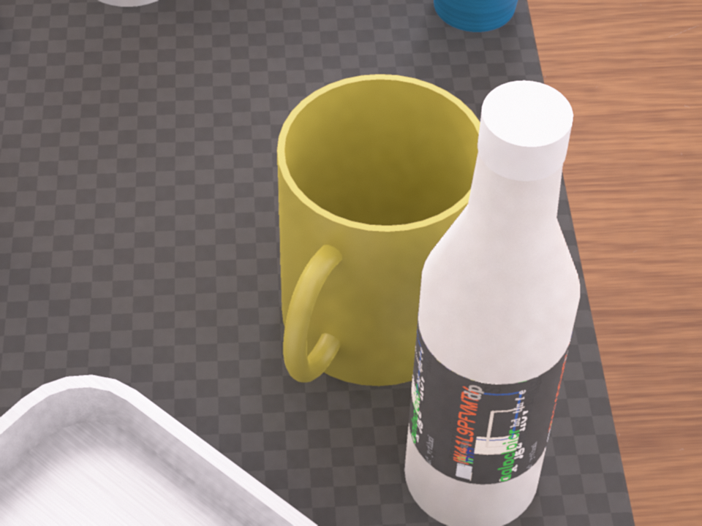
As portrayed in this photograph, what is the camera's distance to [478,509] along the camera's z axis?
0.654 meters

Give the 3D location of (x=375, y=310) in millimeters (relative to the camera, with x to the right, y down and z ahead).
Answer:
(11, 21, 668)

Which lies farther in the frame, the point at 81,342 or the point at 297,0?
the point at 297,0

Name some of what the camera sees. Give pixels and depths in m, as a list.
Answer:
- mug [370, 179]: 0.732 m

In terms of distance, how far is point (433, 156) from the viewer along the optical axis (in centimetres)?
70.7

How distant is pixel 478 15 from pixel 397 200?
16.1 centimetres

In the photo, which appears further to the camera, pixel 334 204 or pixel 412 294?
pixel 334 204

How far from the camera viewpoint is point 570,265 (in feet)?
1.855

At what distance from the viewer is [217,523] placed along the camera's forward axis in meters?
0.665

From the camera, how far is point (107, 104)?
0.824 meters

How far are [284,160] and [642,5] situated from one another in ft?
4.992

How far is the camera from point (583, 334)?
0.735 metres

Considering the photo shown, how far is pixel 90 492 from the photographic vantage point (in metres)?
0.673

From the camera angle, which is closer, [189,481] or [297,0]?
[189,481]

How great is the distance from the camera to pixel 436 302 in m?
0.566

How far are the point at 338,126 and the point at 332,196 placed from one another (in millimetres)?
47

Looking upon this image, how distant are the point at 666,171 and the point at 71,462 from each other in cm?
132.9

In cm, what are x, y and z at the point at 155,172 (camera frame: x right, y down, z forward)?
(-10.2, -4.7, 79.4)
